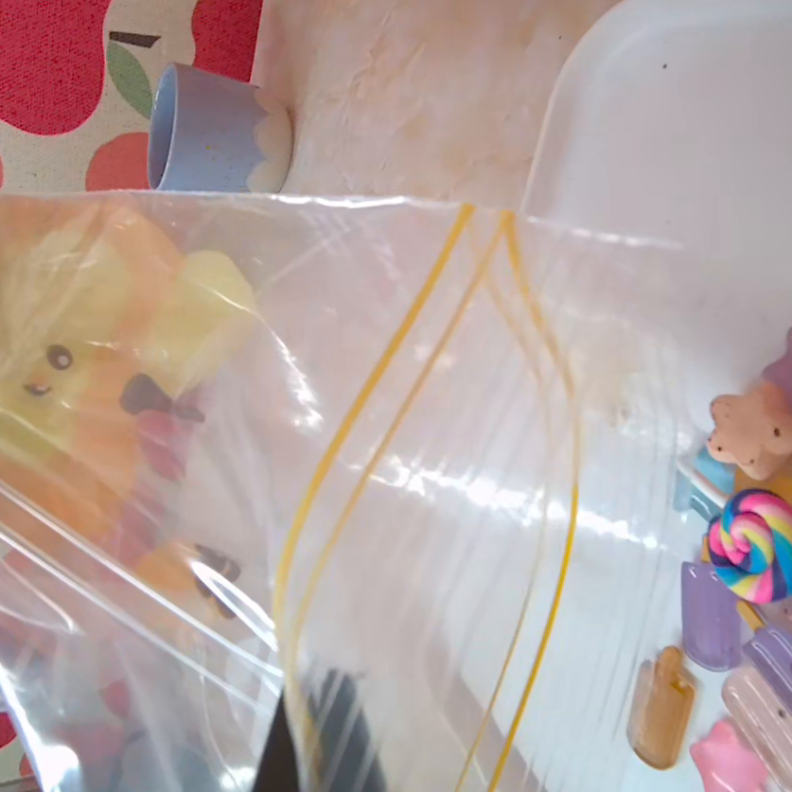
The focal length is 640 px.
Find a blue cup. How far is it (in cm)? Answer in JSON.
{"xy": [221, 131], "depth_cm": 44.7}
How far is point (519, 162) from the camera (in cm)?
27.0
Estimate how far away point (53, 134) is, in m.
0.576
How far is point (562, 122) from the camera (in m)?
0.246
